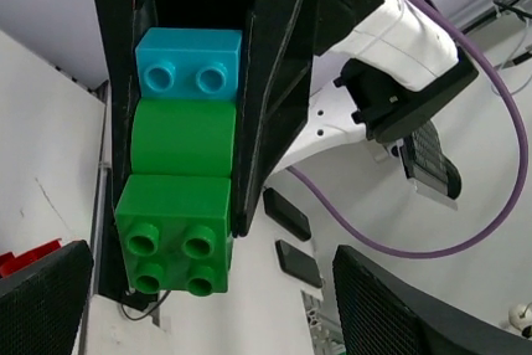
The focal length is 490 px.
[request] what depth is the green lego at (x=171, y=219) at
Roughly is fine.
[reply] 13 cm
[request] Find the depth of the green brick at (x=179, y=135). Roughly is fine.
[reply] 15 cm
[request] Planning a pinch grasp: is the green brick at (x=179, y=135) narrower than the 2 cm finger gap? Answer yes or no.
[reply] no
